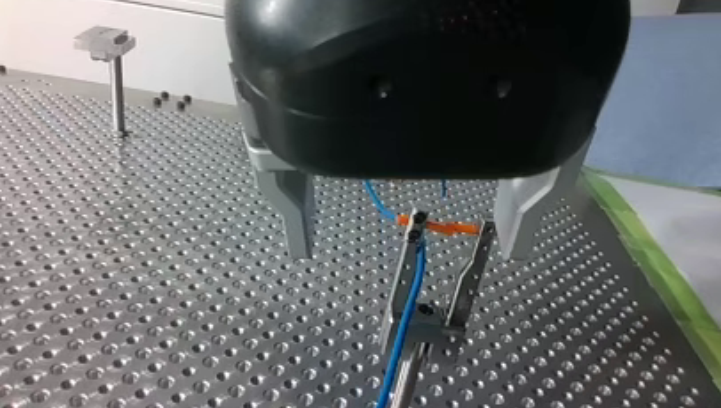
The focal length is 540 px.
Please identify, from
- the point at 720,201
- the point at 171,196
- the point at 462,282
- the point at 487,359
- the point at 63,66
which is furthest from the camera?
the point at 63,66

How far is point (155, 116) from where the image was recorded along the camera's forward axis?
67.2cm

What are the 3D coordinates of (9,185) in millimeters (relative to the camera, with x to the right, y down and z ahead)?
(-303, -16, 473)

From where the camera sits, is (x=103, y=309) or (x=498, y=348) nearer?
(x=103, y=309)

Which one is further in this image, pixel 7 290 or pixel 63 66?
pixel 63 66

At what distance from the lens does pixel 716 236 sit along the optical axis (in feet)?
2.08

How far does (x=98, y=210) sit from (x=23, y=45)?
0.89 meters

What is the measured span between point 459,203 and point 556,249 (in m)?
0.11

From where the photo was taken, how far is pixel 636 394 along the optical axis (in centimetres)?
36.6

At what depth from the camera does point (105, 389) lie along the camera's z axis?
0.994 feet

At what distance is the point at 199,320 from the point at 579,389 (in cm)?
26.1

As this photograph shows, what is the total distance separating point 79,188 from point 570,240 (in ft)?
1.56

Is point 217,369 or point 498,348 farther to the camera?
point 498,348

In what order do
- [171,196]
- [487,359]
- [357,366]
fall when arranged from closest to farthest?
[357,366], [487,359], [171,196]

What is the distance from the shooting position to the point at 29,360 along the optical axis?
31.0 centimetres

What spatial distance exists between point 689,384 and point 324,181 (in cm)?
37.4

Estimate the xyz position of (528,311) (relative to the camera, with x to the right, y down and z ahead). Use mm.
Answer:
(134, 86, 429)

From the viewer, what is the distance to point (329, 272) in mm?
433

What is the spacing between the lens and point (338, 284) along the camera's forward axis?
1.379 ft

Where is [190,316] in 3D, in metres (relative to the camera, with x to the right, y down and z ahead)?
(-0.115, 0.076, 0.366)

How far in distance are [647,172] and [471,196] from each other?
0.37 meters

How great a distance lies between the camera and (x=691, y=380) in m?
0.39

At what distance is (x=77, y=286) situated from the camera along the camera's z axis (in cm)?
37.2
